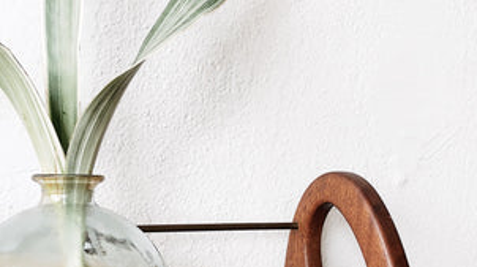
What's the real length of the vase rim, longest dimension? around 38 millimetres
